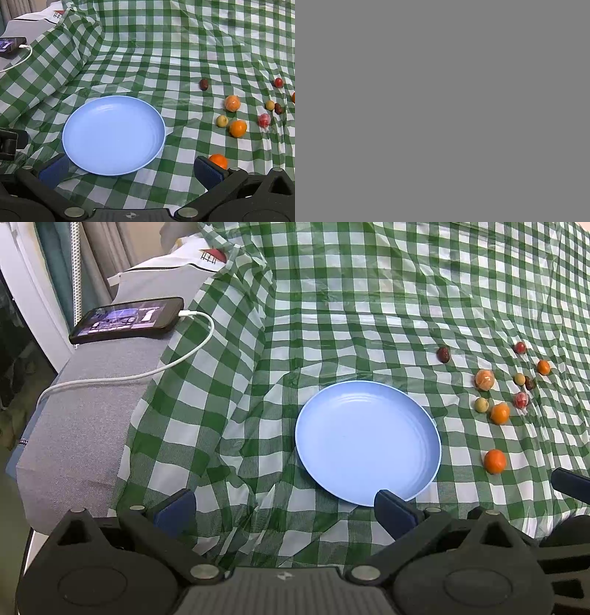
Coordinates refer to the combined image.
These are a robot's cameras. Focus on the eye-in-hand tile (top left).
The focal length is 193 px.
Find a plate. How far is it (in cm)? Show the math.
Pixel: (92, 144)
Edges: (62, 135), (166, 135)
Size in the image = 166 - 62 = 104 px
Real size ~ 20.0 cm
Distance = focal length * real size / size in the image = 193 * 20.0 / 104 = 37.1 cm
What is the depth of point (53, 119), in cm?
41.8
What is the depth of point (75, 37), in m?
0.55
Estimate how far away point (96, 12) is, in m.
0.65
